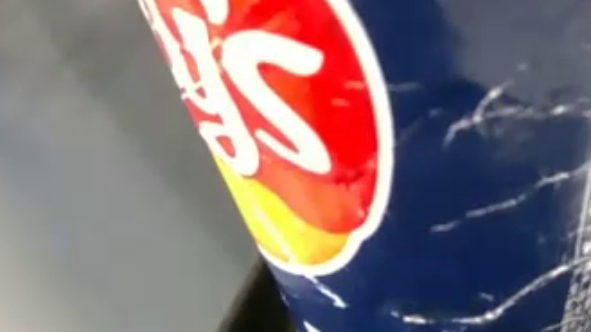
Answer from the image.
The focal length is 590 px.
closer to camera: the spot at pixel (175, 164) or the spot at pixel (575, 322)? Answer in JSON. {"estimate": "spot at pixel (575, 322)"}
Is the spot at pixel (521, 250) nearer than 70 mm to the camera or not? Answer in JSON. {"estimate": true}
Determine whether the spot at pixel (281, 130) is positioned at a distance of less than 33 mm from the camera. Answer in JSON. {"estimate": false}
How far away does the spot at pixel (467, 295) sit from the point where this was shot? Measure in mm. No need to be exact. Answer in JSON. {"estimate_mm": 62}
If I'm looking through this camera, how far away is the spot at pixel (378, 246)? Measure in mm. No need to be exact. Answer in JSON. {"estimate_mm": 60}
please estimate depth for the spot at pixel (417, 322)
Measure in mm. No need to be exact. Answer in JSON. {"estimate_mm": 67}
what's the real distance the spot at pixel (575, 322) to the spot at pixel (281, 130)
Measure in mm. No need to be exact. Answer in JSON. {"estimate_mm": 45}
